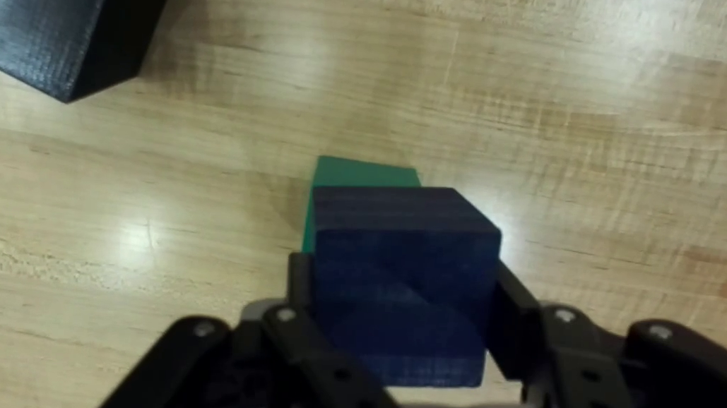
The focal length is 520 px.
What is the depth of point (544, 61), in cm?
21.5
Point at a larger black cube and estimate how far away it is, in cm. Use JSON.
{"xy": [60, 28], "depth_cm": 15.6}
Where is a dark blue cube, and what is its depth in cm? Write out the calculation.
Pixel: (408, 243)
Edge pixels: (315, 285), (493, 288)
Apparent size = √((493 − 315)² + (288 − 285)²) = 178 px
Physical size ≈ 5.0 cm
Depth = focal length × physical size / apparent size = 520 × 5.0 / 178 = 14.6 cm
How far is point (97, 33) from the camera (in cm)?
15.9
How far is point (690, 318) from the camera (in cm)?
25.8
